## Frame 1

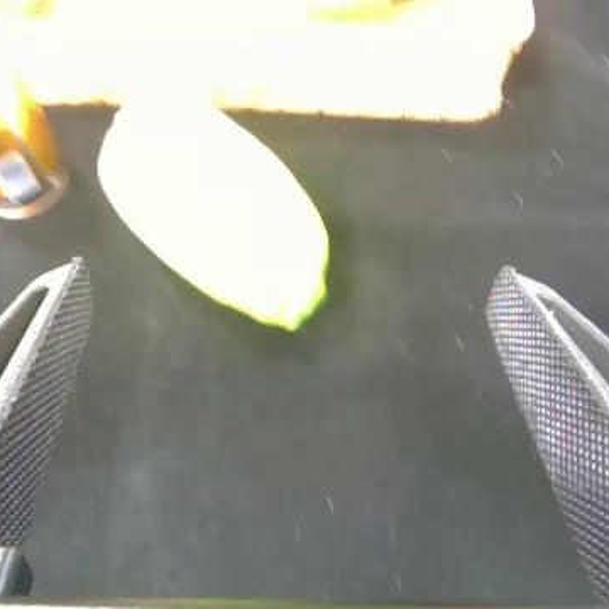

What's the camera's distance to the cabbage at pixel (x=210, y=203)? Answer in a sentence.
The distance from the camera to the cabbage at pixel (x=210, y=203) is 301 mm.
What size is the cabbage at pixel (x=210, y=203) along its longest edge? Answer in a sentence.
At full length, the cabbage at pixel (x=210, y=203) measures close to 170 mm.
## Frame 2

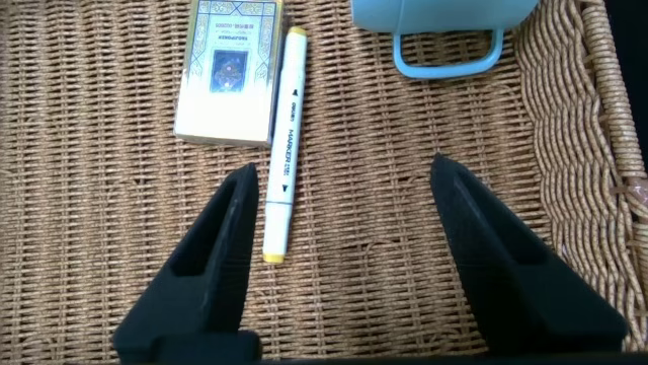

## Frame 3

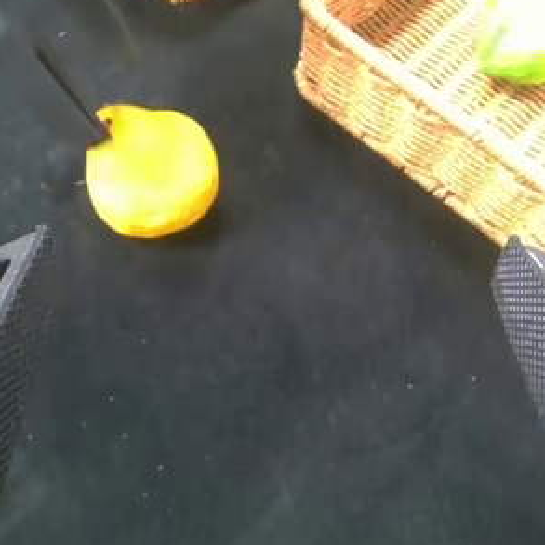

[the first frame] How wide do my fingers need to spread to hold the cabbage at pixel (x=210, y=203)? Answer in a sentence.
The cabbage at pixel (x=210, y=203) has a width of 88 mm.
